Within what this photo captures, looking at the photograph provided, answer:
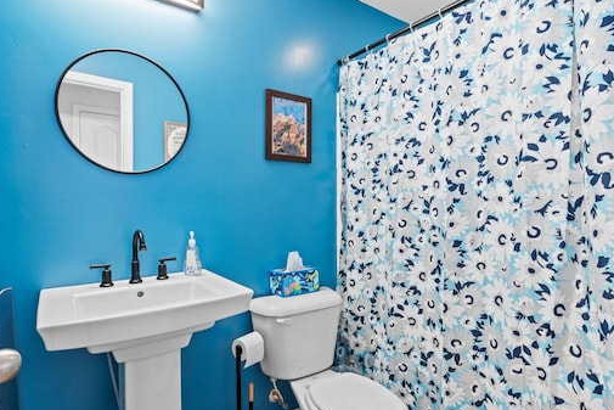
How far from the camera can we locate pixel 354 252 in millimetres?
1975

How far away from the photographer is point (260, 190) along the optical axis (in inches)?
70.4

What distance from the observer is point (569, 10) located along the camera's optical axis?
117cm

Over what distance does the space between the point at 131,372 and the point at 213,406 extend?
2.09ft

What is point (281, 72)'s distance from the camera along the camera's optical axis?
1.86 meters

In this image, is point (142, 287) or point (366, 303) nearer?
point (142, 287)

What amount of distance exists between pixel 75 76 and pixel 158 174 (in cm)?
47

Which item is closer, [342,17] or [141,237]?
[141,237]

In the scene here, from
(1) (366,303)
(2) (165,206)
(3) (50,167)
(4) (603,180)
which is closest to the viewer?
(4) (603,180)

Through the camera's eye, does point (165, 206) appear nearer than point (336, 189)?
Yes

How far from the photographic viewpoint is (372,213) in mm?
1867

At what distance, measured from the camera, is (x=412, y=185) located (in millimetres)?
1652

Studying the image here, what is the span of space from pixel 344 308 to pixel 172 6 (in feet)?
5.82

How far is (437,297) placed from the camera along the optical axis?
152 centimetres

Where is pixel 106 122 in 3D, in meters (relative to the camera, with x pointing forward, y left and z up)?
(1.37, 0.82, 0.34)

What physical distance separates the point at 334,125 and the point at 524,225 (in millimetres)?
1197

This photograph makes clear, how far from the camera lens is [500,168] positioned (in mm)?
1335

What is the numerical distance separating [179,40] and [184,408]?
1677 millimetres

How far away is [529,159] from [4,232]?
1.88 m

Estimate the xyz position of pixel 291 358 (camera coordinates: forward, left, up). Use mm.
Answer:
(1596, 77, -731)

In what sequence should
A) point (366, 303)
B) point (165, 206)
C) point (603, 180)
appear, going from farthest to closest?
point (366, 303), point (165, 206), point (603, 180)

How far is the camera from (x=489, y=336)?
4.42 ft

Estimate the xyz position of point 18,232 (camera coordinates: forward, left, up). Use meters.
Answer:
(1.19, 1.04, -0.10)
